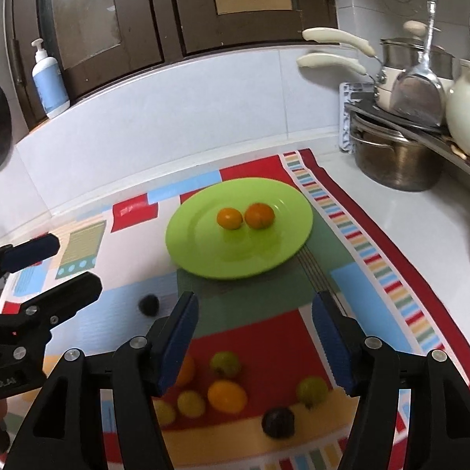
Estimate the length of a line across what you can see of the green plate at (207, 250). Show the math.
True size ≈ 21.7 cm
Opposite edges: (165, 238), (312, 218)
Size in the image = √((312 - 165)² + (238 - 218)²) = 148 px
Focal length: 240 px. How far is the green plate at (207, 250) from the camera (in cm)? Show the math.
Depth = focal length · true size / size in the image = 240 · 21.7 / 148 = 35.2 cm
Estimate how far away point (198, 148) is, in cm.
45.7
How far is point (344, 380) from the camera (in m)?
0.067
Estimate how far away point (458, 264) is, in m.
0.249
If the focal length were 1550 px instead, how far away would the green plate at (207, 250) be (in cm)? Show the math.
Depth = focal length · true size / size in the image = 1550 · 21.7 / 148 = 227.3 cm
